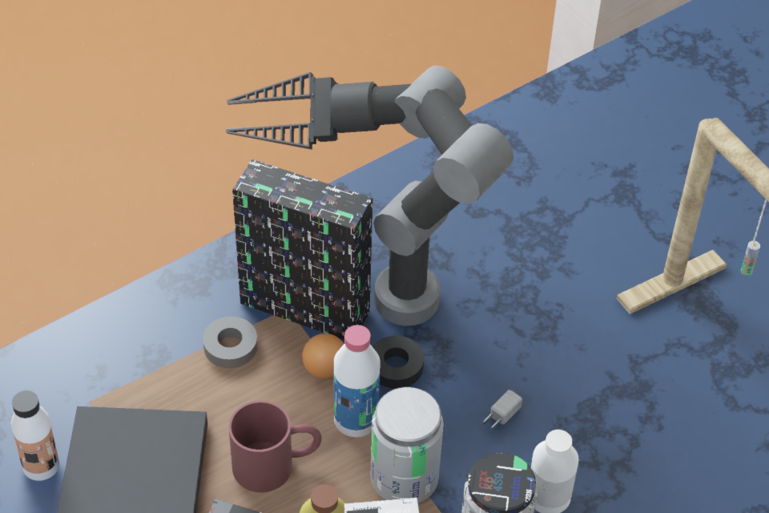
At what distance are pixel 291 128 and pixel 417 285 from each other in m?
0.260

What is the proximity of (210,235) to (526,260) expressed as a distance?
3.832 ft

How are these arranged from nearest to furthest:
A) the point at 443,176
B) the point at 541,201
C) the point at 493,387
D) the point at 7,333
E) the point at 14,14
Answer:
the point at 443,176 → the point at 493,387 → the point at 541,201 → the point at 7,333 → the point at 14,14

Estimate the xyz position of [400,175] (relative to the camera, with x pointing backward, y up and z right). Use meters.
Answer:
(-2.307, 0.113, 0.023)

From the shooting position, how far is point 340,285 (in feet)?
6.676

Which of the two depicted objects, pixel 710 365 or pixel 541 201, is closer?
pixel 710 365

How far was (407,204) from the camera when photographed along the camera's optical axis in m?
1.986

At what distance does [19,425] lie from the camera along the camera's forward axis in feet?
6.204

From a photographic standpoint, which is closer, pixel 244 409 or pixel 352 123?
pixel 244 409

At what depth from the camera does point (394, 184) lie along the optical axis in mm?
2295

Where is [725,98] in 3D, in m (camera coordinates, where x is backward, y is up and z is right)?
(-2.424, 0.234, 0.505)

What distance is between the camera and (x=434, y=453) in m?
1.892

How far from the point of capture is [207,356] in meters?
2.086

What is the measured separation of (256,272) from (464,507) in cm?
44.1

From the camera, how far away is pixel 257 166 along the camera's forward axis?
2006 mm

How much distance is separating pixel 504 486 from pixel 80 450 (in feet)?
1.717

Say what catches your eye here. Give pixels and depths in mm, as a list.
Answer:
- mug [262, 434]: 1993 mm

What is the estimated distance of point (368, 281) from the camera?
6.858 feet
